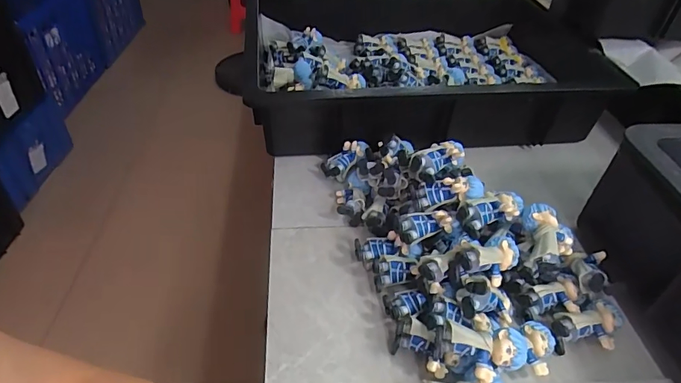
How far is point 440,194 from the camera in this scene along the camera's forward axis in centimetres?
39.2

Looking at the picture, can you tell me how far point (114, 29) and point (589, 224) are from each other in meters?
2.564

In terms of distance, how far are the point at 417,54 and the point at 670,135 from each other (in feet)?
1.241

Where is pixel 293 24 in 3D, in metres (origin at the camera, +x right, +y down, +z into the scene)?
(-0.074, -0.263, 0.698)

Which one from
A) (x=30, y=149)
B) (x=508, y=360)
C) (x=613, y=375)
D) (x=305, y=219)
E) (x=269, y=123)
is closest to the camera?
(x=508, y=360)

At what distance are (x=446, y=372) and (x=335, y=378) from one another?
3.27 inches

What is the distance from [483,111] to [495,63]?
227mm

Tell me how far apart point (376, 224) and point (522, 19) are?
1.712 ft

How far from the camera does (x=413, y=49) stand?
693 millimetres

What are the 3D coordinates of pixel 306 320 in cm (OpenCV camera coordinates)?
(-2.8, 10.7, 36.8)

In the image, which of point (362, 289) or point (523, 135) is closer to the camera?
point (362, 289)

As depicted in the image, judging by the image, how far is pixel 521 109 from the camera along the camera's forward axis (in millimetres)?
509

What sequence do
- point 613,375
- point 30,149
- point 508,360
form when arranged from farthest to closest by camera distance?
point 30,149
point 613,375
point 508,360

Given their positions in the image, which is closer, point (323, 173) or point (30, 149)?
point (323, 173)

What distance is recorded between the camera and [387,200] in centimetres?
43.6

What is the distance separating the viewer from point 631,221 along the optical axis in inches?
15.58

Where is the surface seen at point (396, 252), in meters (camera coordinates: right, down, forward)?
(0.050, 0.055, 0.401)

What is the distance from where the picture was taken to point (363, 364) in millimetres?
343

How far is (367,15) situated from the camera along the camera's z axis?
0.711 meters

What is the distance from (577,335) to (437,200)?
0.501 feet

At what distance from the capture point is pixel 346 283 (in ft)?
1.306

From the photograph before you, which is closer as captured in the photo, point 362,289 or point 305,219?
point 362,289

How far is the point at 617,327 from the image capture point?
35.9 centimetres
